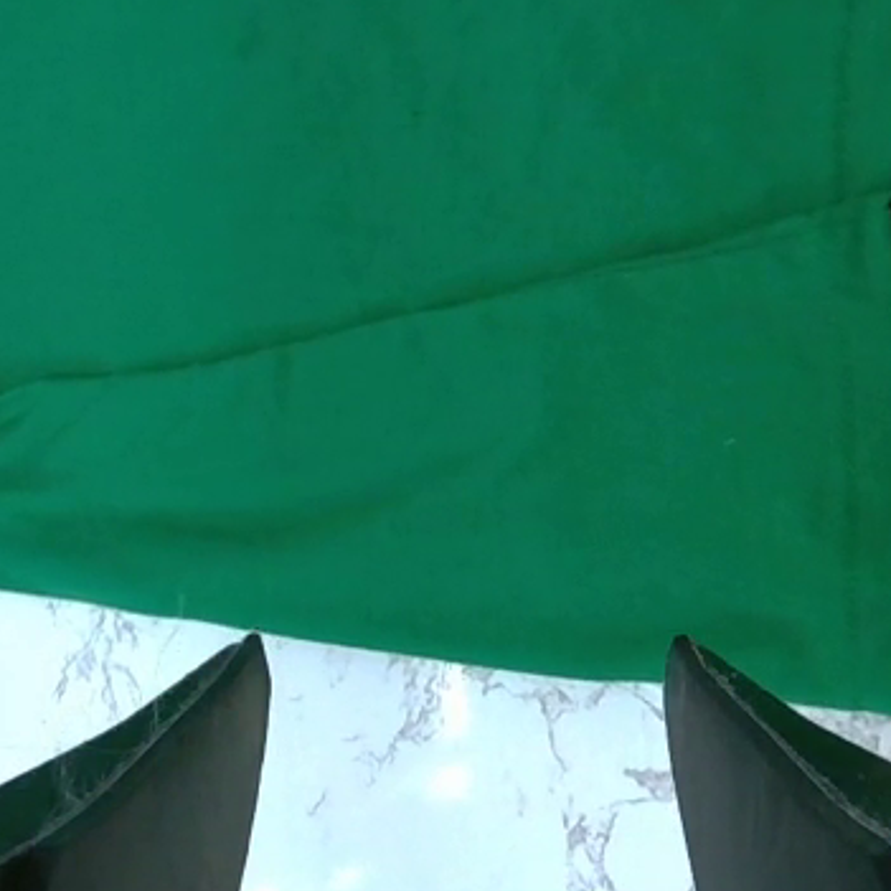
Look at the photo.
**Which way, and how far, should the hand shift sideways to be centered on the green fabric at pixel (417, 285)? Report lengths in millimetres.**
14 millimetres to the left or so.

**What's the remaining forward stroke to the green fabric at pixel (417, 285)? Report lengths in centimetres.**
I'd say 14.8 centimetres.

